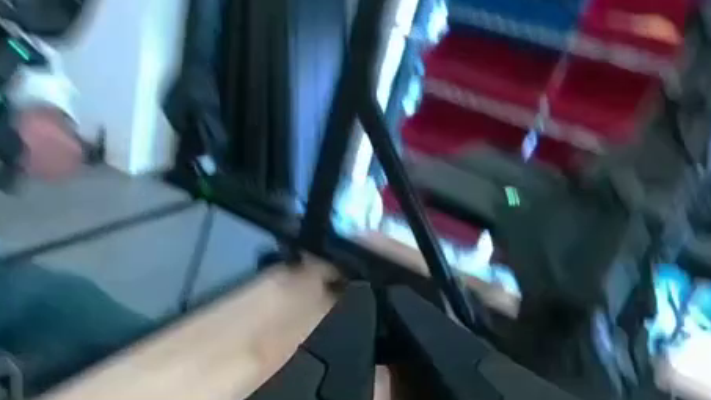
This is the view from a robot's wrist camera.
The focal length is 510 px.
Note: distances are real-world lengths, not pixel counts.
The point at (131, 63) lies at a distance from the point at (481, 129) of about 5.5 feet.
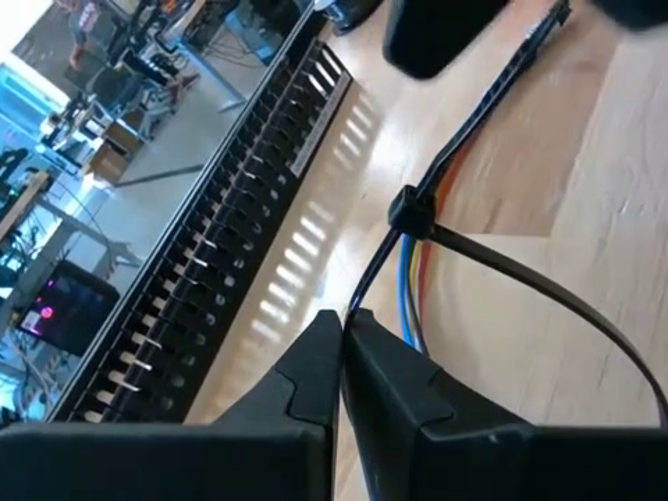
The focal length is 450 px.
The point at (167, 326) lies at a distance from the point at (78, 99) of about 11.9 feet.
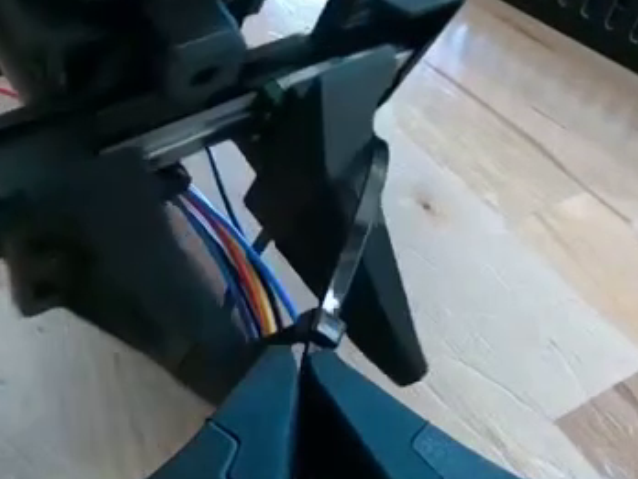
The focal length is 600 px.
The point at (208, 329) lies at a distance from the point at (26, 395) of about 0.3 feet.
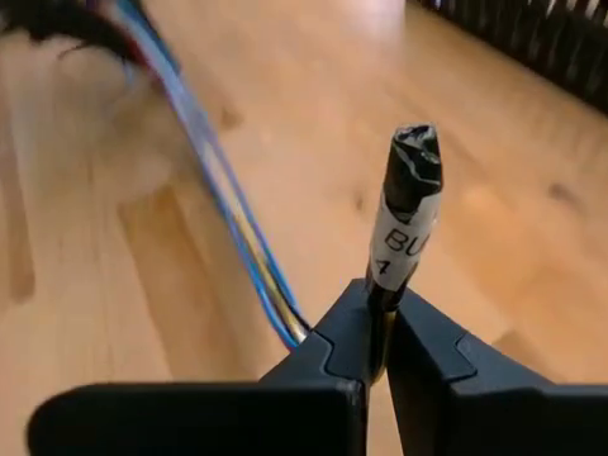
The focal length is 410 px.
The point at (503, 33) lies at a distance from the point at (549, 217) of about 0.5 feet.
